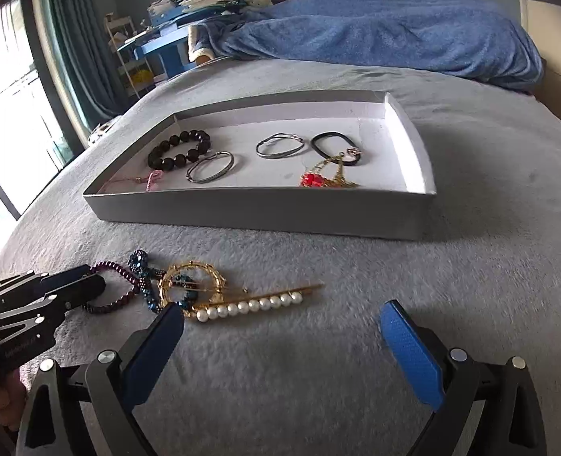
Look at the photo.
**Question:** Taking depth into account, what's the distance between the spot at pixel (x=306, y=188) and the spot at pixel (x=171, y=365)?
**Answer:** 115 mm

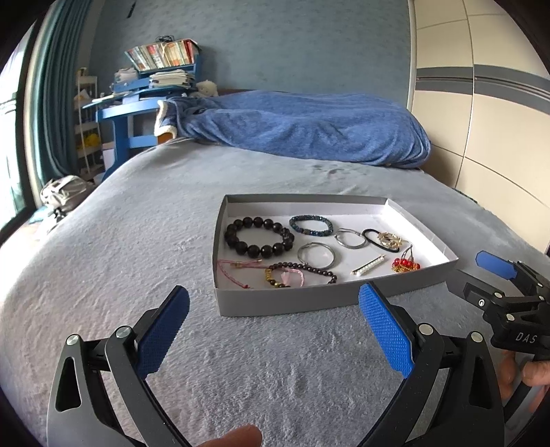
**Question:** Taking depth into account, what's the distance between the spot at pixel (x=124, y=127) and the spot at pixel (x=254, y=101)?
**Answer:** 1211 mm

